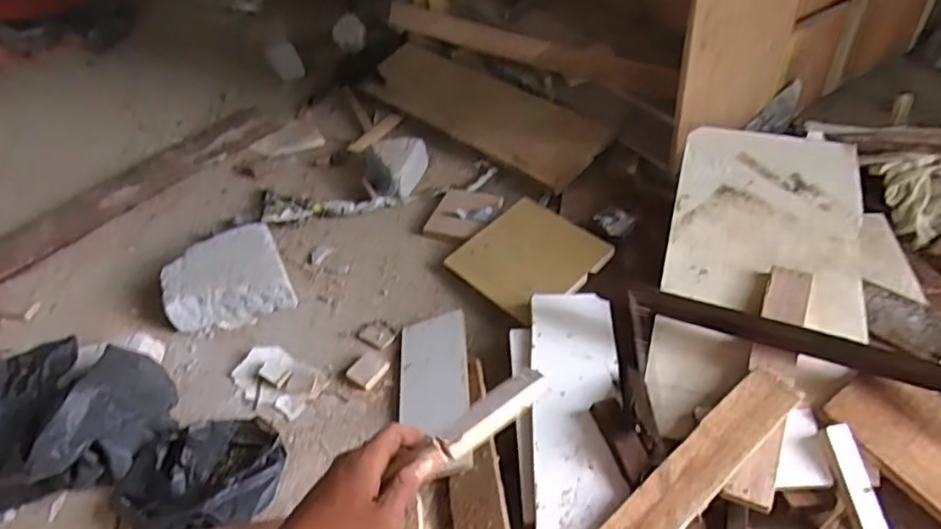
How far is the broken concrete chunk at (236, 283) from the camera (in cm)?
110.3
